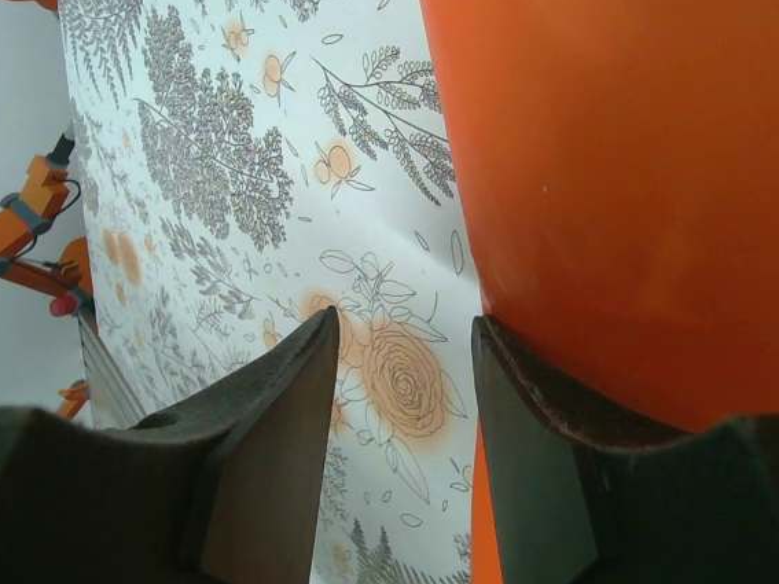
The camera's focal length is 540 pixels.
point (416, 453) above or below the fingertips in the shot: below
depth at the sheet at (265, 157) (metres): 0.215
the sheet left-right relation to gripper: left
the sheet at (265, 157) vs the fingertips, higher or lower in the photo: higher
